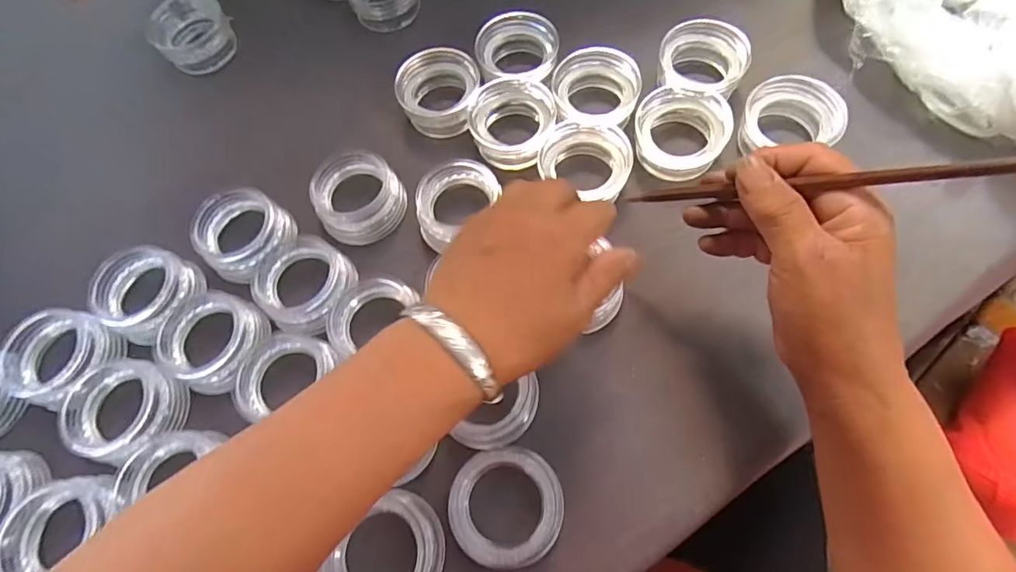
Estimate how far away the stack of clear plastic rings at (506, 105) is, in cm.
39.8
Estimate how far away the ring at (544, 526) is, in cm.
30.3
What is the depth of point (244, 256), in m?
0.366
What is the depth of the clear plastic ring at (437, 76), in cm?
42.3
